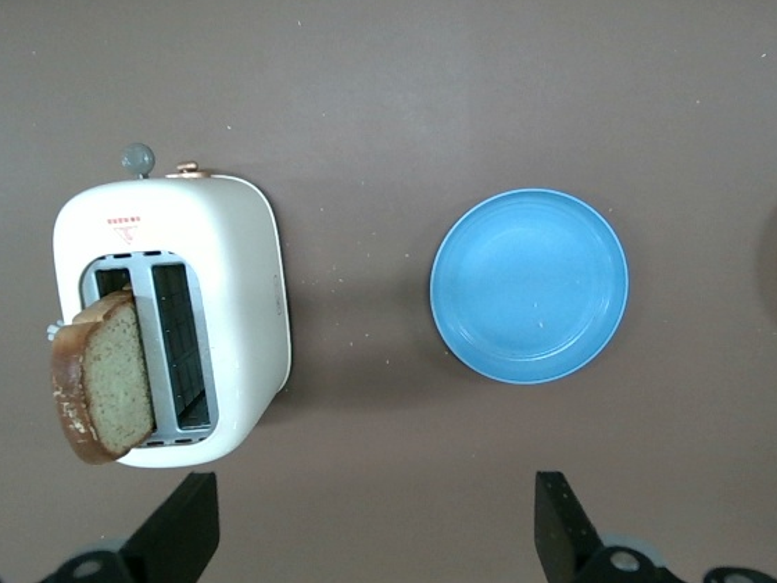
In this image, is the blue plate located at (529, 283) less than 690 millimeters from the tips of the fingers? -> yep
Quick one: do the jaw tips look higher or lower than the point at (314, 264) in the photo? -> lower
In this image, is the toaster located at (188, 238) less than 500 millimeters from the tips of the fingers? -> yep
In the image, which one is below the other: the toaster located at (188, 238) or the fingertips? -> the fingertips
